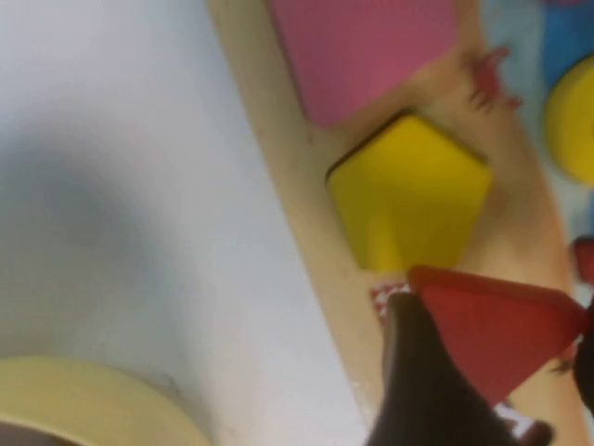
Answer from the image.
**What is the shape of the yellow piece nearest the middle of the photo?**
The piece is a pentagon.

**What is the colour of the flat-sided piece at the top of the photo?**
Pink

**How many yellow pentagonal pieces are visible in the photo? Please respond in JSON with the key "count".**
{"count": 1}

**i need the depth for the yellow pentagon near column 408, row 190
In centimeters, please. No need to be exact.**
It's roughly 14 cm from the lens.

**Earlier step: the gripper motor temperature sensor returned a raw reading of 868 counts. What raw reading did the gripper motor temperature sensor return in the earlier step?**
The sensor returned a raw reading of 868 counts.

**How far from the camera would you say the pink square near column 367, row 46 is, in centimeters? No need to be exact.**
Roughly 13 cm.

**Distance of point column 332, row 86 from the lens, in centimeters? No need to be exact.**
13 cm.

